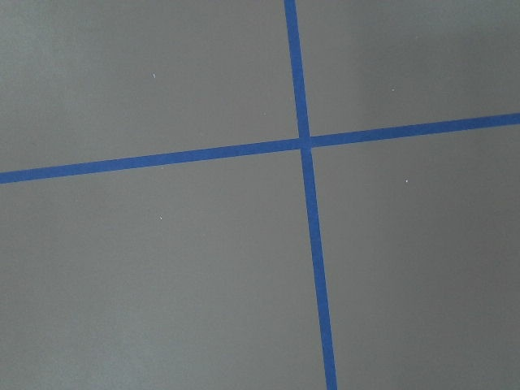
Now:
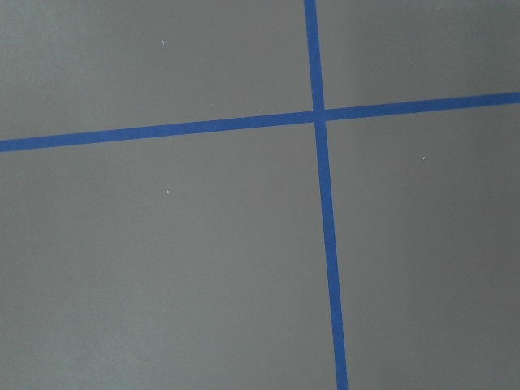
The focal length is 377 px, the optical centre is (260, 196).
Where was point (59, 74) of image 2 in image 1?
[56, 108]
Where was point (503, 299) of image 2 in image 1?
[487, 315]
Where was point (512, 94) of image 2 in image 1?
[489, 118]
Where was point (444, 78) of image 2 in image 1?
[424, 104]
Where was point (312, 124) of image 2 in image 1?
[298, 151]
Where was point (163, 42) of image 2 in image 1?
[155, 76]
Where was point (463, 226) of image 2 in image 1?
[446, 245]
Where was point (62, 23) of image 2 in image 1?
[58, 60]
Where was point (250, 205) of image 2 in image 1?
[241, 230]
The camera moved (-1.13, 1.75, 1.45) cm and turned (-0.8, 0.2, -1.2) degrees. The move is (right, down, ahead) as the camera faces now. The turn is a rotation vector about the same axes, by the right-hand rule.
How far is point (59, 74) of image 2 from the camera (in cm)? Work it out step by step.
In image 1: (56, 108)
Lens distortion: small
With the camera's turn undone = (56, 108) rotated by (0.8, -0.2, 1.2) degrees = (56, 98)
Disparity in y = 98 - 74 = 24 px
Pixels from centre = 98 - 196 = -98 px
Depth = (focal length · move down - pixels from centre · move ahead) / disparity = (377 · 1.75 - (-98) · 1.45) / 24 = (659.75 - (-142.1)) / 24 = 801.85 / 24 = 33.4 cm
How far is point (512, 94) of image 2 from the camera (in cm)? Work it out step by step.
In image 1: (489, 118)
Lens distortion: small
With the camera's turn undone = (489, 118) rotated by (0.8, -0.2, 1.2) degrees = (490, 117)
Disparity in y = 117 - 94 = 23 px
Pixels from centre = 117 - 196 = -79 px
Depth = (focal length · move down - pixels from centre · move ahead) / disparity = (377 · 1.75 - (-79) · 1.45) / 23 = (659.75 - (-114.55)) / 23 = 774.3 / 23 = 33.7 cm
